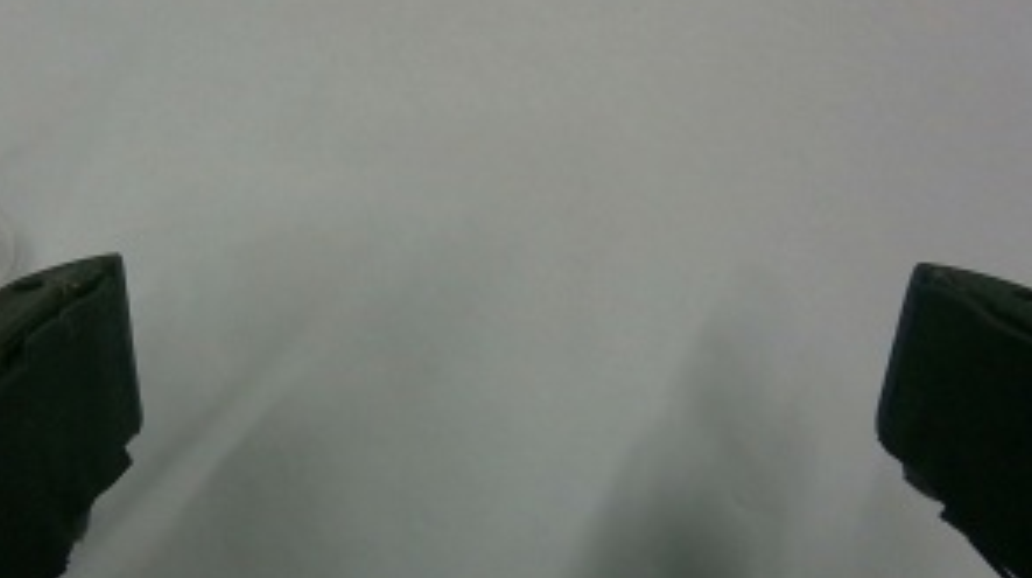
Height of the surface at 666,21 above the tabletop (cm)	0.0
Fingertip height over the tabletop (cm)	1.6
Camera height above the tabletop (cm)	11.4
